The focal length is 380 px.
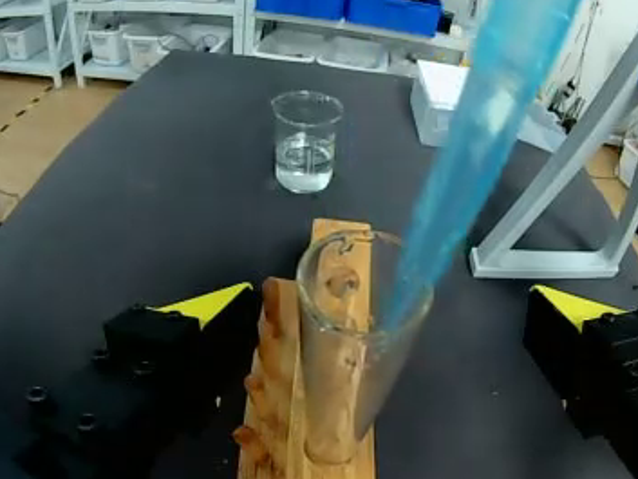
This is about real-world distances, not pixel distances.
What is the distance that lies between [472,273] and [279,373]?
187 millimetres

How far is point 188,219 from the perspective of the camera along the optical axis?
34.3 centimetres

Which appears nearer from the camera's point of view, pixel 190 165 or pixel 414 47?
pixel 190 165

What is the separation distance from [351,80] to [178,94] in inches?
10.75

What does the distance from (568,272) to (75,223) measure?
473 mm

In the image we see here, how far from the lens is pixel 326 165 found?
364 mm

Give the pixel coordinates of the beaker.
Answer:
(306, 141)

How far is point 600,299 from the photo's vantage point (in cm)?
29.0

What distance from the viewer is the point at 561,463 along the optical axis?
195mm

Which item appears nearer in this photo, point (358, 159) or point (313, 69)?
point (358, 159)

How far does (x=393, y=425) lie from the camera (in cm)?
22.8

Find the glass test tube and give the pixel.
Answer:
(337,358)

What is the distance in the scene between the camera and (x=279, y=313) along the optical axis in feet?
0.866

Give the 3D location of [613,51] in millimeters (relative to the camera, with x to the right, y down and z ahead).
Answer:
(1956, -1188, 1753)

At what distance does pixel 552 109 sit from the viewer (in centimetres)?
211.4

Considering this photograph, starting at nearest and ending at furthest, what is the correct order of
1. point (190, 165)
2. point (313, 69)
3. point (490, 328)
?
point (490, 328)
point (190, 165)
point (313, 69)

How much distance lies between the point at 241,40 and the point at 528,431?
1888mm

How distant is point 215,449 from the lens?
0.211 meters

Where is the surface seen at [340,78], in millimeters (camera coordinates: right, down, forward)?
(30, -253, 566)
